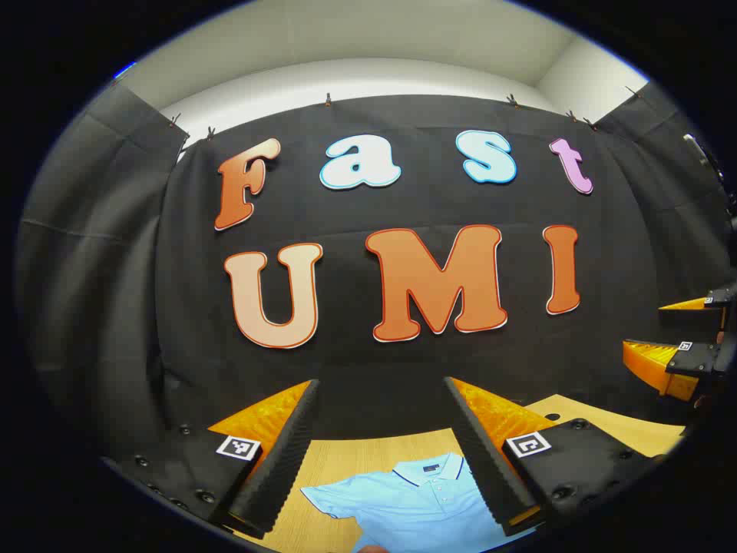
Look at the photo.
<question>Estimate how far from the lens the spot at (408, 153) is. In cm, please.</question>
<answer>67.9</answer>
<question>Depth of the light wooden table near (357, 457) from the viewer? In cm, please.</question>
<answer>50.6</answer>
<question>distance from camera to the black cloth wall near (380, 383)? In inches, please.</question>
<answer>24.2</answer>
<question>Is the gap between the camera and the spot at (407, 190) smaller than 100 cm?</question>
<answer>Yes.</answer>
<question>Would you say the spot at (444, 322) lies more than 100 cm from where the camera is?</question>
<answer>No.</answer>
